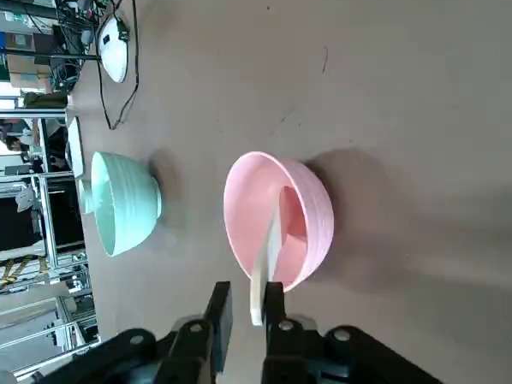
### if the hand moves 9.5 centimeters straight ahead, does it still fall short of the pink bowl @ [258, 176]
Yep

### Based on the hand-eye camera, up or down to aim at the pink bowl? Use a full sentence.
In the gripper's camera frame, the direction toward the pink bowl is up.

